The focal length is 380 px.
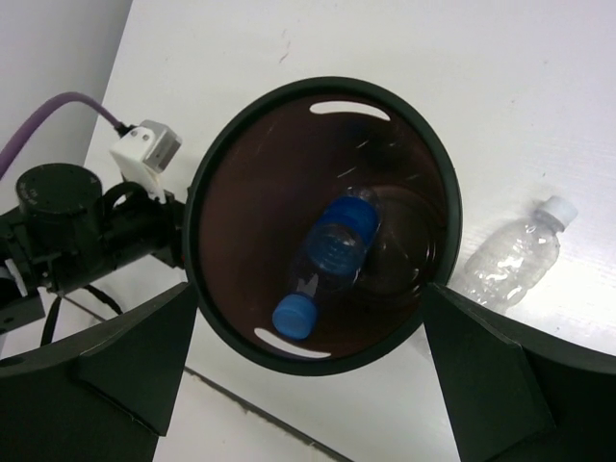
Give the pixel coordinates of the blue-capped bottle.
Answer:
[332, 255]

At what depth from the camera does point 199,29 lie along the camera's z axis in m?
0.615

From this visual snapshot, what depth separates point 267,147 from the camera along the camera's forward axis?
0.304 m

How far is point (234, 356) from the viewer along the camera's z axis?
0.541 metres

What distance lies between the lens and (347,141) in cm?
33.7

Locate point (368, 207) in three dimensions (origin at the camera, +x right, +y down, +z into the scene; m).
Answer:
(0.057, -0.030, 0.405)

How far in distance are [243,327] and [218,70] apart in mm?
465

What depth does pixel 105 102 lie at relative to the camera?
0.686 meters

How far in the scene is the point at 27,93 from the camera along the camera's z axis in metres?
0.687

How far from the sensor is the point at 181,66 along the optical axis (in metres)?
0.623

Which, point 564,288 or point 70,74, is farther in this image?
point 70,74

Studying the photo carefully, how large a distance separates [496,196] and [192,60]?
50.8 centimetres

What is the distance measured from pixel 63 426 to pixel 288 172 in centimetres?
29.0

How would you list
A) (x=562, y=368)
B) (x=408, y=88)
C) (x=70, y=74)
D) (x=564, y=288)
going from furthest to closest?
(x=70, y=74) → (x=408, y=88) → (x=564, y=288) → (x=562, y=368)

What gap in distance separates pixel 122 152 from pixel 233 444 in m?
0.414

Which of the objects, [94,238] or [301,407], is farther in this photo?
[301,407]

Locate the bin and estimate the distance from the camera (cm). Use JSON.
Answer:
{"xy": [241, 192], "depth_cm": 31.3}

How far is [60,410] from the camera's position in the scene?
0.227ft

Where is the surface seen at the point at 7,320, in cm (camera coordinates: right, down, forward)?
(-24.5, 6.7, 29.8)
